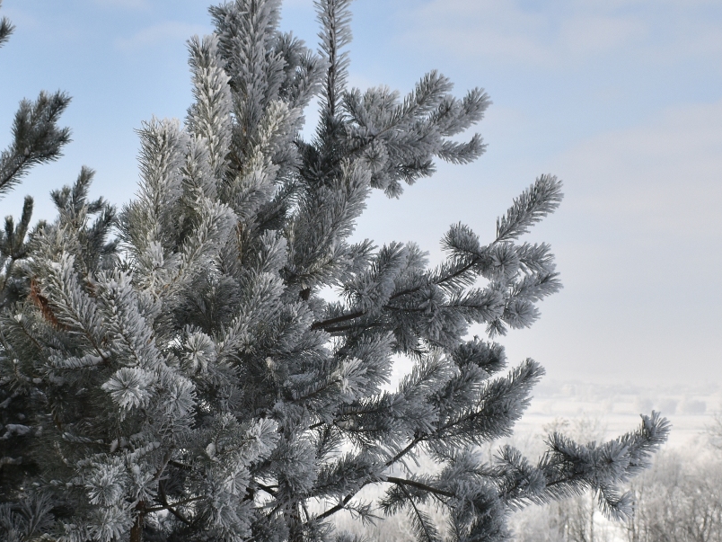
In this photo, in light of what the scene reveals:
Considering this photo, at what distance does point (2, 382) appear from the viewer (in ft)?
11.2

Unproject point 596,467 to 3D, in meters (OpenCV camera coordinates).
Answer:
(0.95, 0.80, 3.67)

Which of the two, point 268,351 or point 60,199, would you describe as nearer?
point 268,351

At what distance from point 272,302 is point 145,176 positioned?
571 mm

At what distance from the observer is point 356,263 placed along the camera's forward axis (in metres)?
3.57

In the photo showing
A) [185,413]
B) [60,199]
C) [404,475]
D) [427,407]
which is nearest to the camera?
[185,413]

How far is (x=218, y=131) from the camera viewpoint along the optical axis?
3.18 metres

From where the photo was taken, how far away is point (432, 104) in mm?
3684

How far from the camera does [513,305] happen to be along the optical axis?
12.5 feet

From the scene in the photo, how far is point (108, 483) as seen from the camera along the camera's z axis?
2.53 metres

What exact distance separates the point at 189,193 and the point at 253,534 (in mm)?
1323

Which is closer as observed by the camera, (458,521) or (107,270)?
(107,270)

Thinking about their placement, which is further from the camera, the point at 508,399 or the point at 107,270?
the point at 508,399

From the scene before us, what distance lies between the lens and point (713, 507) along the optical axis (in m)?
27.0

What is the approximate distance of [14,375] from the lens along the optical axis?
306cm

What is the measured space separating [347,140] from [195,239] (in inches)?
43.0

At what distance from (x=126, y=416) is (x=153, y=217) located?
0.65 meters

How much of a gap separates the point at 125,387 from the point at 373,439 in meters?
1.26

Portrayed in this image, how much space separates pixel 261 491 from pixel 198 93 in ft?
5.78

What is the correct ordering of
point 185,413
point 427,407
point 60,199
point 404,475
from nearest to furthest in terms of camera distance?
point 185,413 → point 427,407 → point 404,475 → point 60,199

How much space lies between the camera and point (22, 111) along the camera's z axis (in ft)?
15.0

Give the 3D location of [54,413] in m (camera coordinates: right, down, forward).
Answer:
(-1.07, 0.50, 3.13)

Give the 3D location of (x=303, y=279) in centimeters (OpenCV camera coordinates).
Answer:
(-21, 4, 334)
